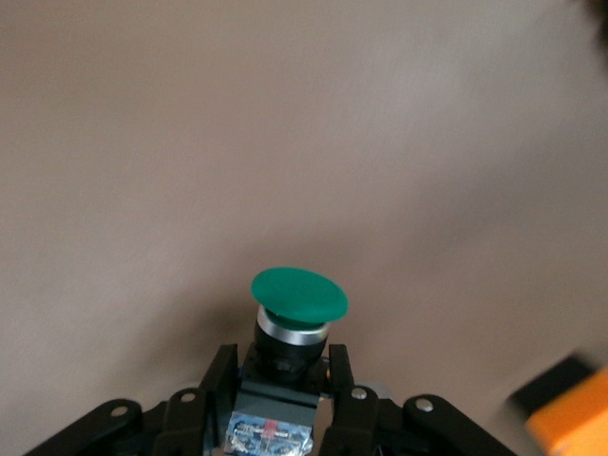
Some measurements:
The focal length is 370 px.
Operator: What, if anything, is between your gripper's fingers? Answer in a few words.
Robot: A push button with a green cap
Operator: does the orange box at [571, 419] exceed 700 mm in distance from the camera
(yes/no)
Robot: No
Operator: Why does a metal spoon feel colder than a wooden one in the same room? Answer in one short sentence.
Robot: Metal conducts heat away from your hand faster than wood does.
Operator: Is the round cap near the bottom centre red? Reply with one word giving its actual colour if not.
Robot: Green
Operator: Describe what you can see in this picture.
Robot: A black gripper is around a push button with a round cap and a clear lower housing, against a plain beige-grey surface, with a blurry orange and black object at the lower right.
